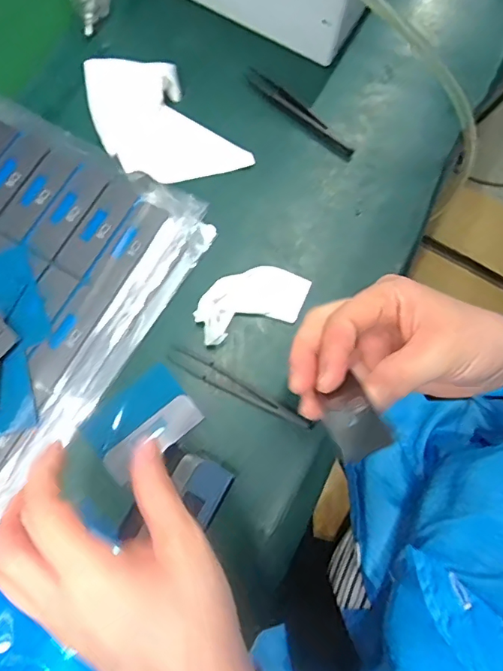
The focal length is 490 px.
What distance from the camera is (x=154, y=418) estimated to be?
345 millimetres

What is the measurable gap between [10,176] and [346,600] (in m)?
0.438

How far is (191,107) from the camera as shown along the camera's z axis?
1.269ft

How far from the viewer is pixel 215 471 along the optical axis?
1.046 feet

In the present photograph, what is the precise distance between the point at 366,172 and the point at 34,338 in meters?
0.280

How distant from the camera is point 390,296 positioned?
26.1 cm

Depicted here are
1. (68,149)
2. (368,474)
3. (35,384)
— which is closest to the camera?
(35,384)

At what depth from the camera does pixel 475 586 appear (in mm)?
239

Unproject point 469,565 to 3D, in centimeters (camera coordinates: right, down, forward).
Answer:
(10.8, 11.3, 25.2)

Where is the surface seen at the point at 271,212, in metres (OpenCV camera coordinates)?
(0.015, -0.096, 0.377)

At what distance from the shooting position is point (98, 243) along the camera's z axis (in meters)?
0.349

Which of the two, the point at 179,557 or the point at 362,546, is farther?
the point at 362,546

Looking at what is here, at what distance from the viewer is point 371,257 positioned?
14.73 inches

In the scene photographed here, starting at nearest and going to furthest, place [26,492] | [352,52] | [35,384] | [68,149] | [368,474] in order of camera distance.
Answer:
[26,492] → [35,384] → [68,149] → [352,52] → [368,474]

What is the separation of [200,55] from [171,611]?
392 mm

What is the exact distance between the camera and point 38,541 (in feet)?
0.721

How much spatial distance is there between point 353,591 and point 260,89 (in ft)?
1.415

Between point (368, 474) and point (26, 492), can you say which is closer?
point (26, 492)

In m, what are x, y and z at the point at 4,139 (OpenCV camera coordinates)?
(-0.186, -0.148, 0.360)

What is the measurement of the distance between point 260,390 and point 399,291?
5.44 inches

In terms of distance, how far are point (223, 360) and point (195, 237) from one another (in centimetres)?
9.4

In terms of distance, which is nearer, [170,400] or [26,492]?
[26,492]

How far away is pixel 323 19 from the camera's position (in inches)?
14.16
